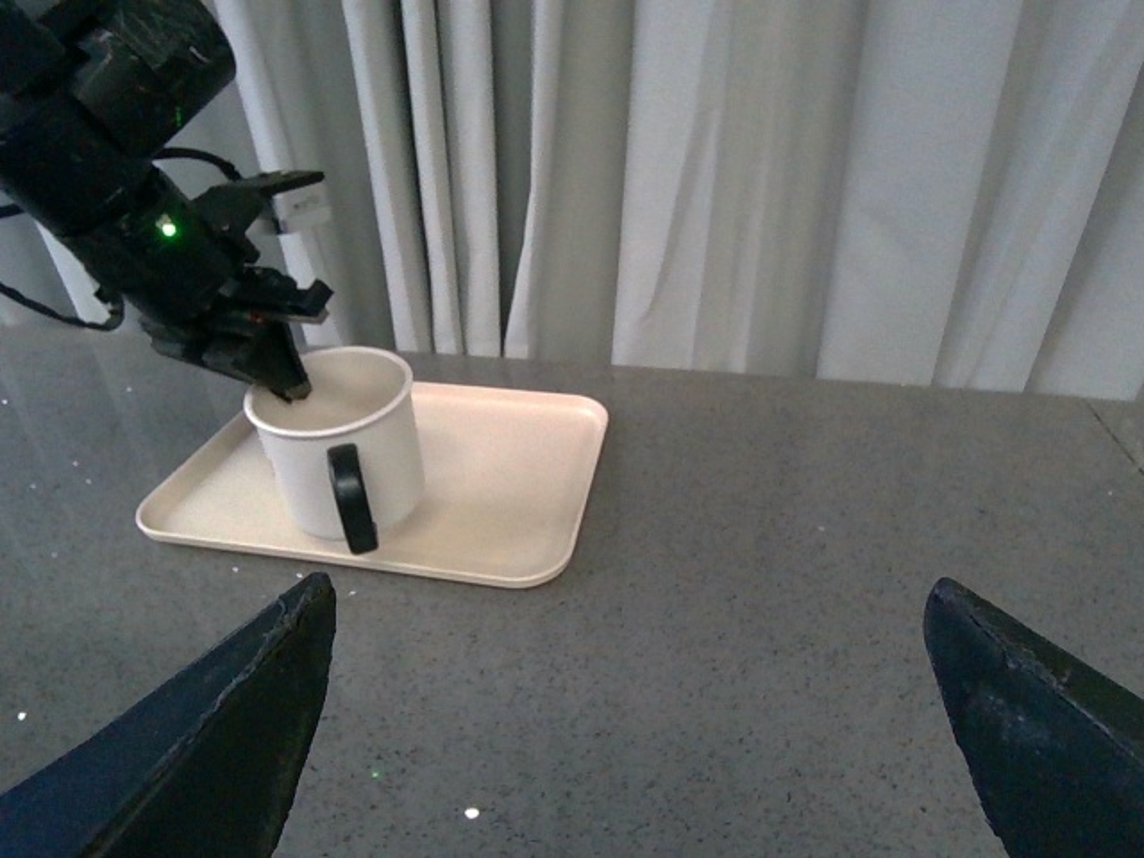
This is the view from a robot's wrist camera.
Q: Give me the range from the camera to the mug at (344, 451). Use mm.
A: It's roughly 401 mm from the lens.
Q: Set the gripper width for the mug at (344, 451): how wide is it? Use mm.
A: roughly 94 mm
